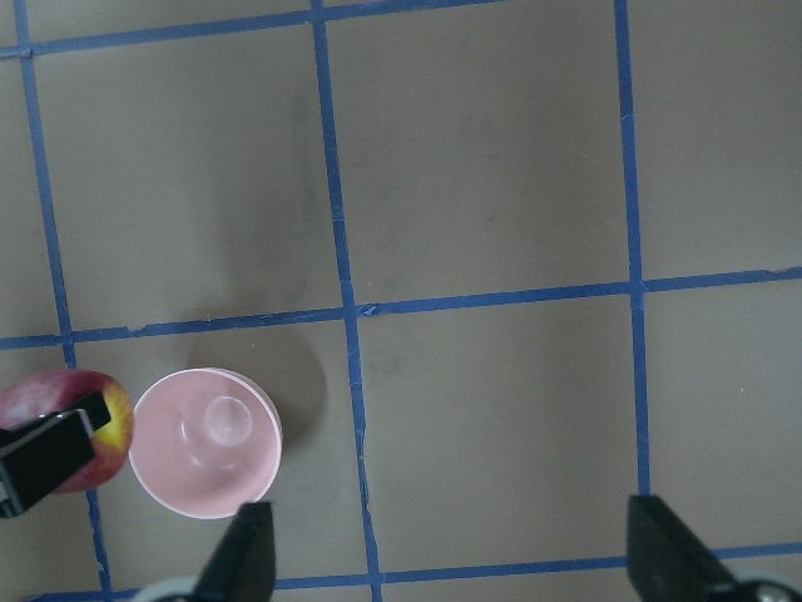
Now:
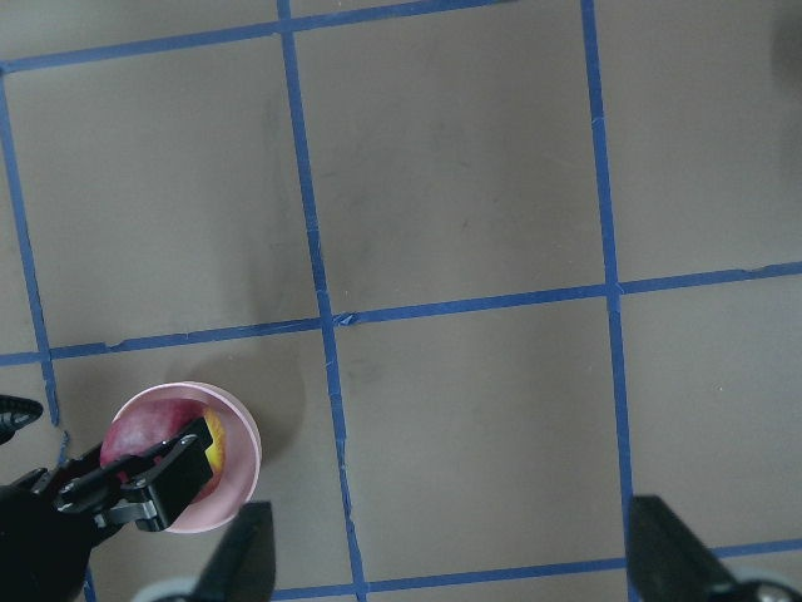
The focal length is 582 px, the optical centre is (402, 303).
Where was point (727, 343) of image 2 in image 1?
[749, 343]
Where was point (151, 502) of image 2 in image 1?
moved
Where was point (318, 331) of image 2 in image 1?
[341, 321]
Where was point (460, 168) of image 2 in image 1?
[488, 162]
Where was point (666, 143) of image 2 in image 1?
[694, 142]
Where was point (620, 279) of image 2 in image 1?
[645, 276]
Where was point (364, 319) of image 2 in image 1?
[387, 310]
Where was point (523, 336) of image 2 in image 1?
[545, 332]
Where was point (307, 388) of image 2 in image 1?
[328, 377]
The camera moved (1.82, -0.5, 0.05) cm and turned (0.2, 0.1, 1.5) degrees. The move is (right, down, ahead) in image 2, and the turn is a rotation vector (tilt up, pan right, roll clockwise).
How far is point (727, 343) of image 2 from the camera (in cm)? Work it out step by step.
In image 1: (749, 343)
Lens distortion: small
Without the rotation = (749, 343) rotated by (-0.2, -0.1, -1.5) degrees = (749, 336)
Disparity in x = 749 − 727 = 22 px
Pixels from centre = 749 − 402 = 347 px
Depth = (focal length × move right − pixels from centre × move ahead) / disparity = (582 × 1.82 − 347 × 0.05) / 22 = (1059.24 − 17.35) / 22 = 1041.89 / 22 = 47.4 cm
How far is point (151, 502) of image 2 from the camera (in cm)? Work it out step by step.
In image 1: it moved, so can't triangulate
Estimated depth ≈ 30.8 cm
